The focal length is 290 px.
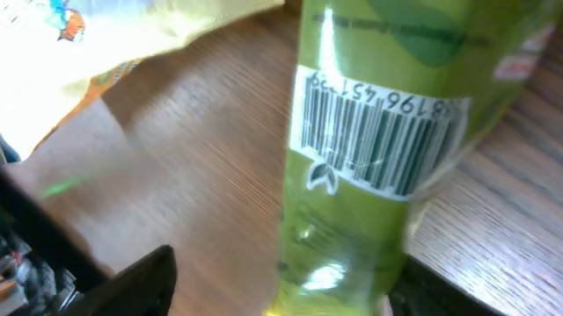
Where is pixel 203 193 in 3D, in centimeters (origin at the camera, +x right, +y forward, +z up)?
(-4.6, 17.5, -2.3)

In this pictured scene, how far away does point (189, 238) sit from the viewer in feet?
0.656

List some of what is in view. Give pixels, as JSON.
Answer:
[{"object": "green carton", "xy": [369, 132]}]

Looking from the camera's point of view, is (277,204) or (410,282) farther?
(277,204)

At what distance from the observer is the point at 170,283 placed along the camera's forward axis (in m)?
0.090

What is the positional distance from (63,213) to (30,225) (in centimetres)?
6.8

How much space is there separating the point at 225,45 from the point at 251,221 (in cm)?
9.5

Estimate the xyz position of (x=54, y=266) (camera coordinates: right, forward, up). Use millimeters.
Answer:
(-239, 301, -117)

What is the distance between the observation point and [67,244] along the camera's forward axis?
0.315 meters

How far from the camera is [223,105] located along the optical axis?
0.144m

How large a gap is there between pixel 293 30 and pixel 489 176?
9.1cm

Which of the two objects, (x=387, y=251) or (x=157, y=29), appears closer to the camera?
(x=387, y=251)

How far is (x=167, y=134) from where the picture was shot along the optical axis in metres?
0.172

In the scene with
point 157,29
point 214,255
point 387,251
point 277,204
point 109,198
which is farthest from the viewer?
point 109,198

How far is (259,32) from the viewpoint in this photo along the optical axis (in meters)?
0.121

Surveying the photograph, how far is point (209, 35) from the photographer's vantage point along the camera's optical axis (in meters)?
0.133

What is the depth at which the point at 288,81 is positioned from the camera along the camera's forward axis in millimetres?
122

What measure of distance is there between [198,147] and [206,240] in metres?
0.068
